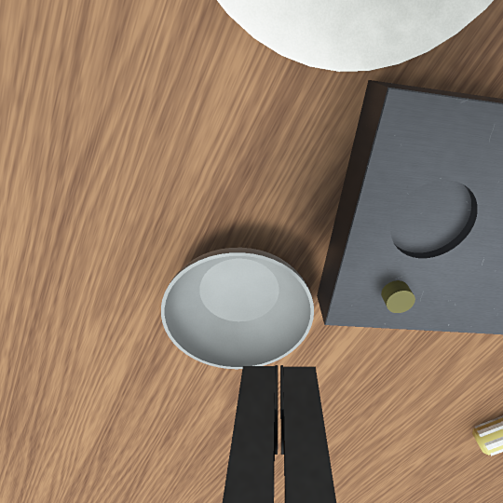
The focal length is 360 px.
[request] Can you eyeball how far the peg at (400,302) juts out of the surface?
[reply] 9 millimetres
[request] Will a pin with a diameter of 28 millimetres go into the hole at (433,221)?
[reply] Yes
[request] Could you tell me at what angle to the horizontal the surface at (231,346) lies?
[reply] 54°
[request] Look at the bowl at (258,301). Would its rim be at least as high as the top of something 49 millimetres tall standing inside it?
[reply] No
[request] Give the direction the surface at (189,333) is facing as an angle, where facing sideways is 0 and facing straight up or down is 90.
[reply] 30°
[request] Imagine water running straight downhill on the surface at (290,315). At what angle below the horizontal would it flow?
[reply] 47°
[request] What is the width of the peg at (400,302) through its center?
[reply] 16 millimetres
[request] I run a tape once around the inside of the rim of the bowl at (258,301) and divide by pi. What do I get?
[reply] 85 millimetres
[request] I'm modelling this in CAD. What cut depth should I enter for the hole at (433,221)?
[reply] 6 millimetres
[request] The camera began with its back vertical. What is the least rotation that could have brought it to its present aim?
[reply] 59°
